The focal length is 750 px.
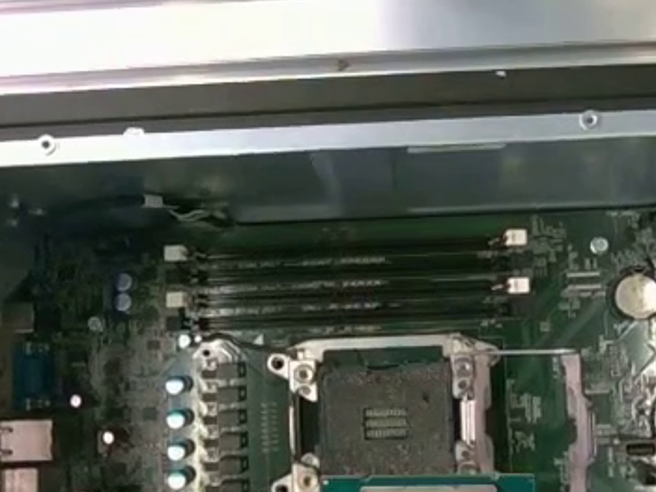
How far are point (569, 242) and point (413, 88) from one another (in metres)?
0.17

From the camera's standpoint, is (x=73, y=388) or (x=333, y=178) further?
(x=73, y=388)

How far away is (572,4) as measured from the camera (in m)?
0.36

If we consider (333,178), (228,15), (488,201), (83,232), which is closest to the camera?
(333,178)

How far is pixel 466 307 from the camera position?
1.066 ft

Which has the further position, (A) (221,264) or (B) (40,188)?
(A) (221,264)

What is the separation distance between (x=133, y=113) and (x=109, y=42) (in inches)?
8.22

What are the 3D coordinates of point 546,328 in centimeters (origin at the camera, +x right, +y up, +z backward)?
(9.7, -3.7, -32.2)

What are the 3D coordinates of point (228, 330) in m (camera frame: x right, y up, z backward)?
(-0.044, -0.038, -0.334)

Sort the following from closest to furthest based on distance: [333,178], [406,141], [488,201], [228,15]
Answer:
[406,141] → [333,178] → [488,201] → [228,15]

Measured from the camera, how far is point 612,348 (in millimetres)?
318

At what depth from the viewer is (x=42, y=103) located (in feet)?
0.65

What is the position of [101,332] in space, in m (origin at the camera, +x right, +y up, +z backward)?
(-0.101, -0.039, -0.340)

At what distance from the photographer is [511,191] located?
293 millimetres

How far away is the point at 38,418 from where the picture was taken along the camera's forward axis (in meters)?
0.32

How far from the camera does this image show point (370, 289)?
0.33m

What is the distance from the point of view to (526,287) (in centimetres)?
30.9

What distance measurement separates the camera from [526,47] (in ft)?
1.18

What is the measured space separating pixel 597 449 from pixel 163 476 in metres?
0.19

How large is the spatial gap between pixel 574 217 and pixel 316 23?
158 millimetres

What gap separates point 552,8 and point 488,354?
175 mm

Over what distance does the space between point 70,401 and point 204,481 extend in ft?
0.23
